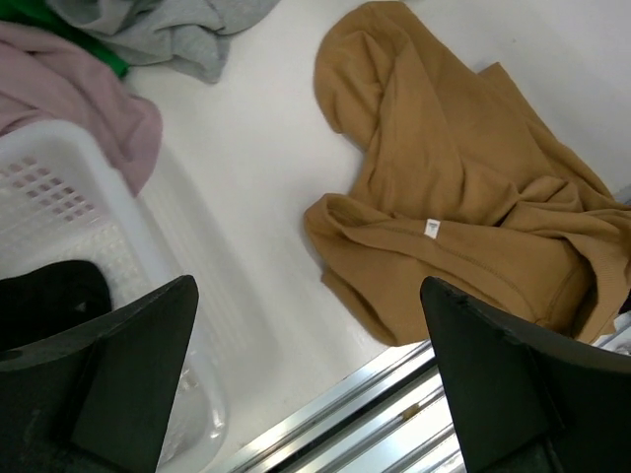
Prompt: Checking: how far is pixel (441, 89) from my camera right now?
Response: 14.6 in

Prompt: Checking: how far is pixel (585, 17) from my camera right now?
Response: 16.1 in

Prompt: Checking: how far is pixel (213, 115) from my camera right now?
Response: 15.3 in

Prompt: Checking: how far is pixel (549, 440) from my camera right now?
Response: 2.9 in

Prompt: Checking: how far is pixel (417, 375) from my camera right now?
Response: 13.2 in

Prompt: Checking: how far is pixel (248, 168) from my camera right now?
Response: 14.8 in

